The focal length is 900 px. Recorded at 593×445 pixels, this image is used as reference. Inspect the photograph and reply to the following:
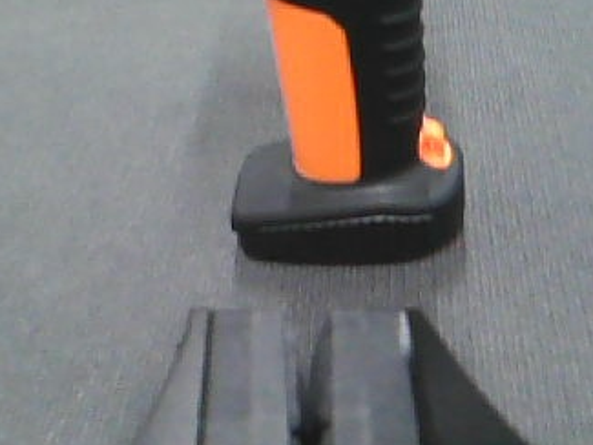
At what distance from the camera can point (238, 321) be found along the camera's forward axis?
0.369ft

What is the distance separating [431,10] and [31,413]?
0.246 metres

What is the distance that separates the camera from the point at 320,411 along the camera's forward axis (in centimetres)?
9.4

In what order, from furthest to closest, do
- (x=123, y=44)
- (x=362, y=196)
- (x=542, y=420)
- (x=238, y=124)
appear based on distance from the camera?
(x=123, y=44) > (x=238, y=124) > (x=362, y=196) > (x=542, y=420)

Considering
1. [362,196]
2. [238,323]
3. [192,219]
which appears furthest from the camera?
[192,219]

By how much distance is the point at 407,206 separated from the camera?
28.2cm

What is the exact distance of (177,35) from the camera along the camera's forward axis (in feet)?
1.380

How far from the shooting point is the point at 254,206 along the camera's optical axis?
295 millimetres

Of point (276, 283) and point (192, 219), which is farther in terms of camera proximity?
point (192, 219)

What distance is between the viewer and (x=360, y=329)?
0.363 feet

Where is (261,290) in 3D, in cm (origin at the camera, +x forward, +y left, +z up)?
(29.6, 1.1, -2.2)

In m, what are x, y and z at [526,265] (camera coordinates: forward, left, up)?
(0.288, -0.073, -0.013)

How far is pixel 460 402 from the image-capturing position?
98 mm

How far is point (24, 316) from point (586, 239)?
0.184m

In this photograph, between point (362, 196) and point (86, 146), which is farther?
point (86, 146)

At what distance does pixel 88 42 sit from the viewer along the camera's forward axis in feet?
1.396

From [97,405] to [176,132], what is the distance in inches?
5.09

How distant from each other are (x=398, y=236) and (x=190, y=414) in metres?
0.196

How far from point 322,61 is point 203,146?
0.363 feet

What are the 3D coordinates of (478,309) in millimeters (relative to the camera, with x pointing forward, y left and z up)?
(278, -55, -26)

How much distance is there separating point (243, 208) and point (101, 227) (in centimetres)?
6.3

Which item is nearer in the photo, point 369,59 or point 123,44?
point 369,59

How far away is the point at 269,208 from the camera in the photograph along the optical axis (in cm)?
29.2
